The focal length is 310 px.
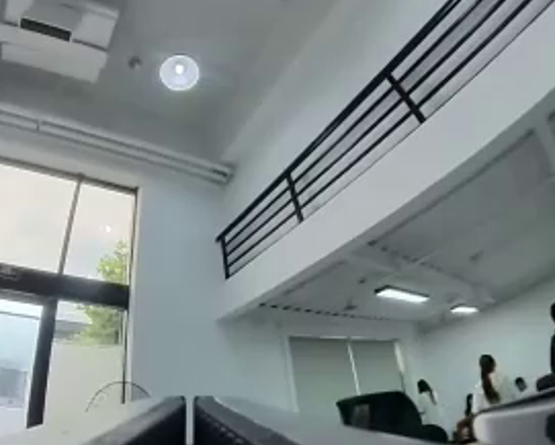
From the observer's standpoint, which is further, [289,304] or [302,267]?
[289,304]

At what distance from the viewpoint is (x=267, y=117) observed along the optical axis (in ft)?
15.10

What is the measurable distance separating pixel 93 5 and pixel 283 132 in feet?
9.82

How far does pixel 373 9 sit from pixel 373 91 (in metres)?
1.19

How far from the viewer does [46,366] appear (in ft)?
8.34

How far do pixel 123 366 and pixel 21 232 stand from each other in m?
2.24

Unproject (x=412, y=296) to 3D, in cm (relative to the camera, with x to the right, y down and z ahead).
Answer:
(183.1, 94.9, 412.4)

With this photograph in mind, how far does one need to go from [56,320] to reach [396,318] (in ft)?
20.74

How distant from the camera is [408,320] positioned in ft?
22.78

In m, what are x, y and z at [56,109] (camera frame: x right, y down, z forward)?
(-3.365, -1.889, 3.880)

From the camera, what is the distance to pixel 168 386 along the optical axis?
10.366 feet

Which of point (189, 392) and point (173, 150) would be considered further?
point (173, 150)

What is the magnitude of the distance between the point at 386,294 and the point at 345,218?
1.47 meters

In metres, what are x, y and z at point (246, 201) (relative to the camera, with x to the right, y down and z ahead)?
(-0.447, -0.309, 4.620)

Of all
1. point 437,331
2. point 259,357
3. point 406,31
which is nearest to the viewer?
point 406,31

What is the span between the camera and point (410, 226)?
10.914ft

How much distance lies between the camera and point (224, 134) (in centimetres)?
512.1

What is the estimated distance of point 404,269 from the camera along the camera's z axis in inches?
147.42

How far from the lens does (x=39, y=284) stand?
2912mm

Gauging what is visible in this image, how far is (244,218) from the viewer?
437.7cm

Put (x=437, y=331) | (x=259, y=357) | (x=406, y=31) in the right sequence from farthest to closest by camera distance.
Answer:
(x=437, y=331), (x=259, y=357), (x=406, y=31)

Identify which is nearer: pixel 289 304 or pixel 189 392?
pixel 189 392

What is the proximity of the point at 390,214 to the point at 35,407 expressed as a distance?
3996 mm
